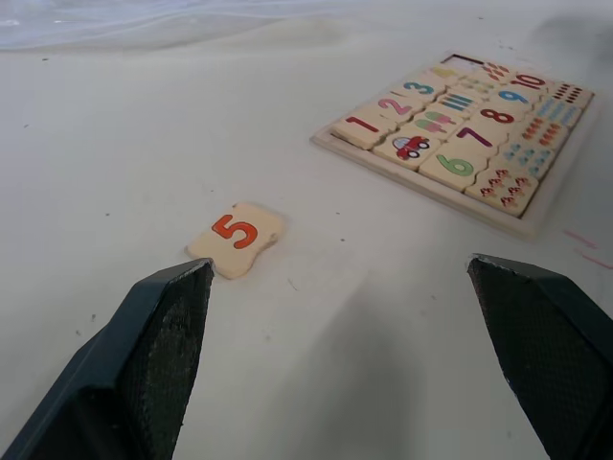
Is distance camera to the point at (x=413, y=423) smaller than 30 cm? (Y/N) Y
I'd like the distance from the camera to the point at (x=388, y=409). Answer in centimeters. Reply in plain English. The camera depth at the point at (x=388, y=409) is 11.6 cm.
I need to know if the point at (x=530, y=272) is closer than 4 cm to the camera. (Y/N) N
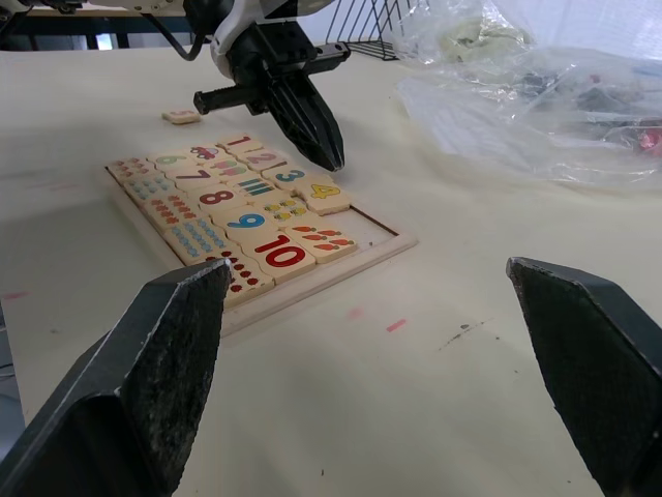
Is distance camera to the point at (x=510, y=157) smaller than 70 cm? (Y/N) Y
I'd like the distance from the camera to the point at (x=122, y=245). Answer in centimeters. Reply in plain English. The camera depth at the point at (x=122, y=245) is 21.9 cm.
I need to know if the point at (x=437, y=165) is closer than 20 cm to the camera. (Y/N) N
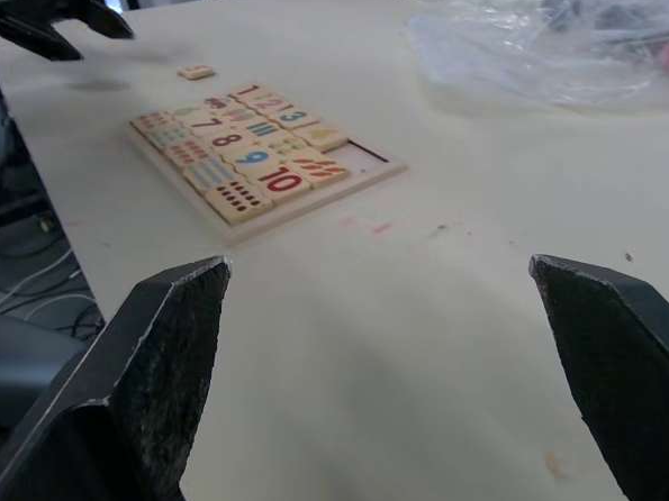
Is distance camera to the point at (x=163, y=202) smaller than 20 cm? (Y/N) N
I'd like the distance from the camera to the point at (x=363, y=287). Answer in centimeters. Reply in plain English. The camera depth at the point at (x=363, y=287) is 20.2 cm.
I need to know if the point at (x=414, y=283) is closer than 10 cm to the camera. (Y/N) N
